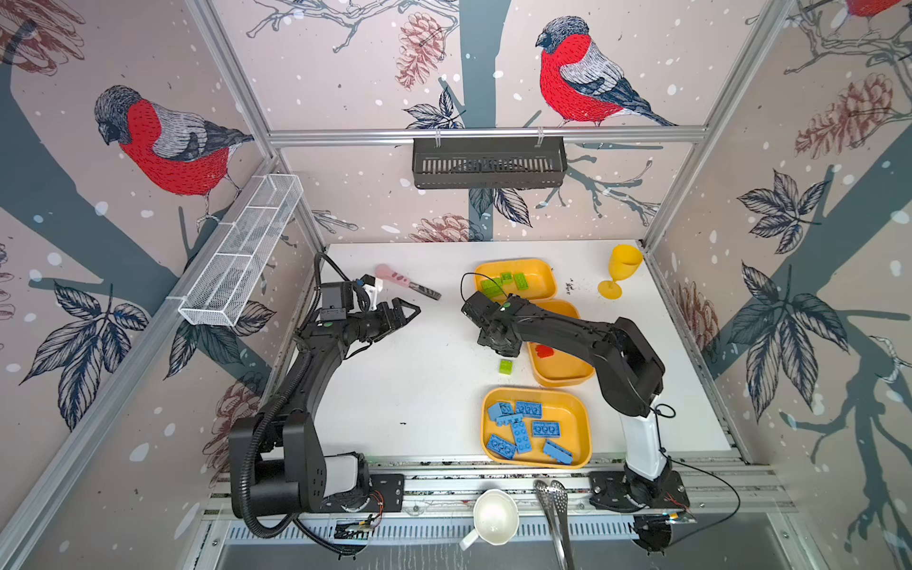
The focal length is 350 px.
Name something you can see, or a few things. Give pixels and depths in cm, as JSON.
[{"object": "blue brick bottom vertical", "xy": [506, 420], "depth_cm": 82.3}, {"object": "blue roof-shaped brick", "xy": [496, 410], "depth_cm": 83.1}, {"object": "blue brick left horizontal", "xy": [498, 444], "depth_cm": 79.0}, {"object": "blue brick", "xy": [542, 429], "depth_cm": 81.3}, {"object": "blue brick upright", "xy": [522, 442], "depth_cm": 79.9}]
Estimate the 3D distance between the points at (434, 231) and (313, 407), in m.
0.844
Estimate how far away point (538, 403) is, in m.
0.855
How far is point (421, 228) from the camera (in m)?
1.251
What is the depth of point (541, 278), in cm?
113.7
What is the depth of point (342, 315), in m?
0.678
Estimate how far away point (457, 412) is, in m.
0.864
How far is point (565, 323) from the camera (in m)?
0.596
